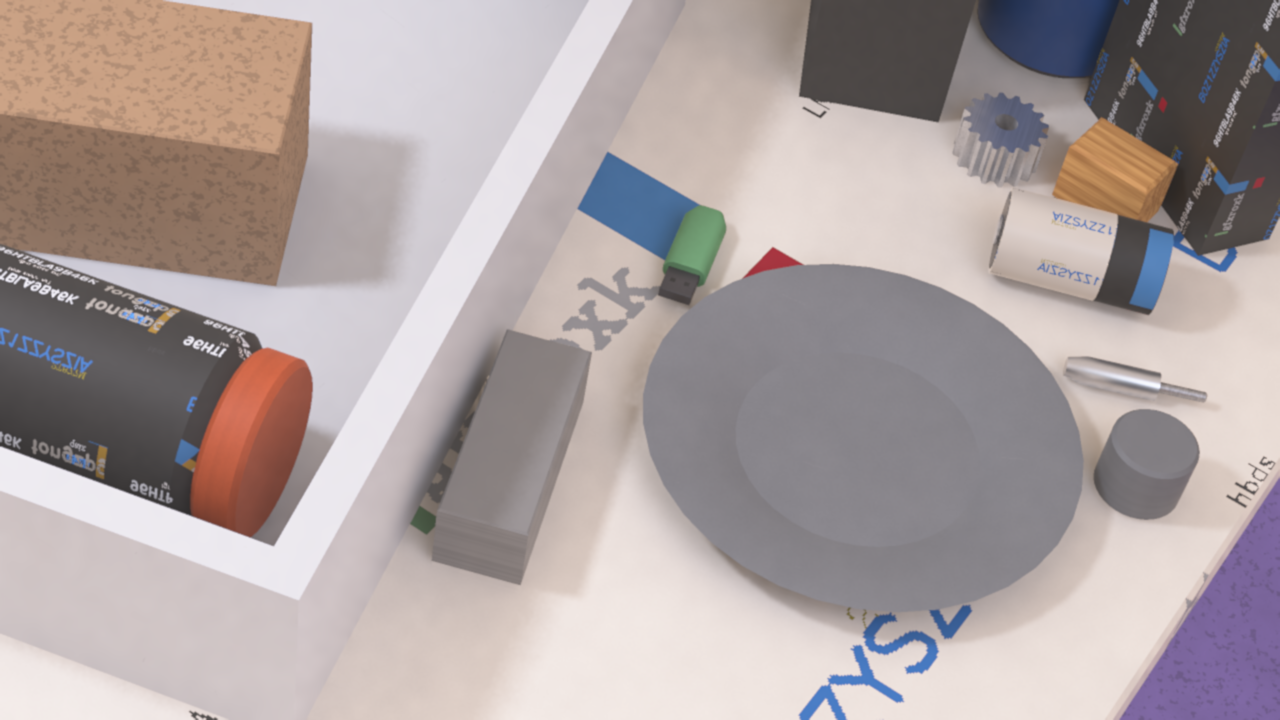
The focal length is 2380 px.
The gear at x=1000, y=139 has a depth from the camera of 91.0 cm.
Seen from the camera, the block at x=1114, y=173 lies at a depth of 89.3 cm.
As the crow flies, pixel x=290, y=284 to the plate at x=863, y=437 is 20.7 cm.
The plate at x=863, y=437 lies at roughly 82.2 cm from the camera.
Pixel x=417, y=329 lies at roughly 73.3 cm from the camera.
In this image, the depth of pixel x=414, y=273 is roughly 84.6 cm.
Between pixel x=166, y=662 and pixel x=692, y=311, the greater distance from the camera belongs to pixel x=692, y=311.
